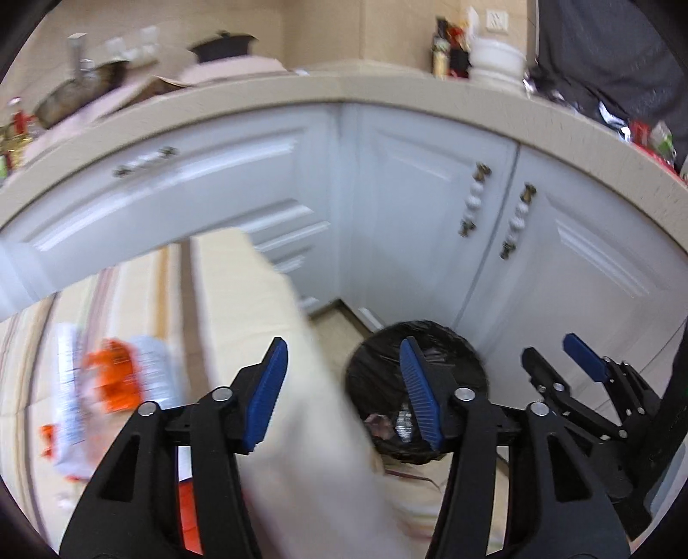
In camera coordinates, the surface at 522,382 has a depth of 39.6 centimetres.
distance from the surface at 158,346 to the surface at 219,247 is roughly 17.1 centimetres
The Euclidean distance from the surface at 522,382 to the surface at 343,181 measures 59.7 centimetres.
The surface at 219,247 is at a depth of 32.3 centimetres.
Relative to the camera, the surface at 237,66 sits at a depth of 43.4 centimetres.
The surface at 226,250 lies at roughly 32.0 centimetres from the camera.
The depth of the surface at 287,499 is 12.2 centimetres.
